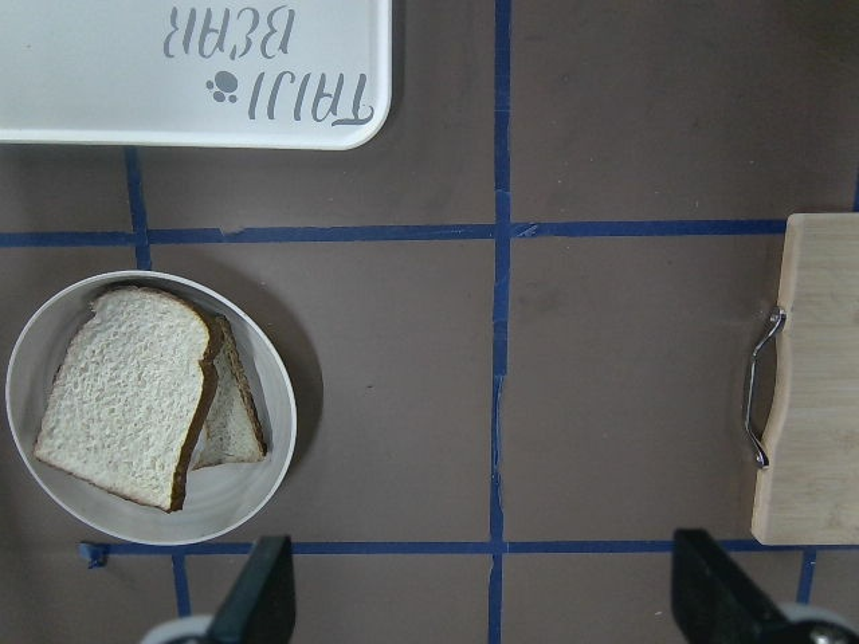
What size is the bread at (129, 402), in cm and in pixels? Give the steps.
Actual size: about 13.4 cm
Endpoints: (104, 488), (162, 291)
Size in pixels = sqrt((162 - 104)^2 + (488 - 291)^2) = 205 px
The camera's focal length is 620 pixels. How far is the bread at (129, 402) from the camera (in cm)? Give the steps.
Distance from the camera = focal length * actual size / size in pixels = 620 * 13.4 / 205 = 40.5 cm
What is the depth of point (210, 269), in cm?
42.9
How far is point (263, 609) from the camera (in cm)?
12.2
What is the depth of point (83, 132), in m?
0.406
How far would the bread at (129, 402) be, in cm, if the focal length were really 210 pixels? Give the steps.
Distance from the camera = focal length * actual size / size in pixels = 210 * 13.4 / 205 = 13.7 cm
